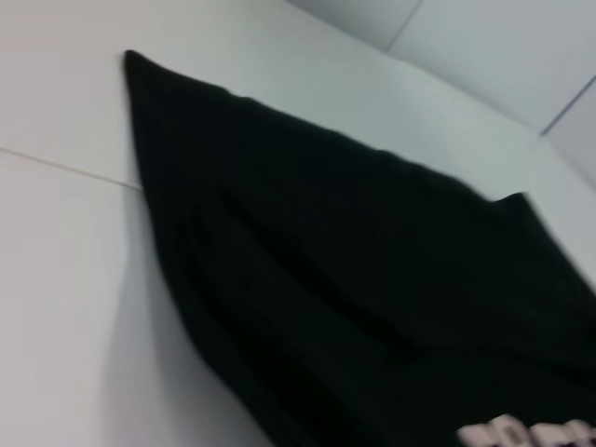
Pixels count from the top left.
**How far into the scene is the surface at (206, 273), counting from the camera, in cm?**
29.9

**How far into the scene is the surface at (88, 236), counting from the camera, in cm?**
28.7

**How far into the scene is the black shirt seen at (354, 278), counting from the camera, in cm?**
37.4

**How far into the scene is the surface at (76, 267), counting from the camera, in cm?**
26.8

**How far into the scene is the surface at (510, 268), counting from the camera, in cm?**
52.1

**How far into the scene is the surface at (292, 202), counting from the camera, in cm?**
40.6

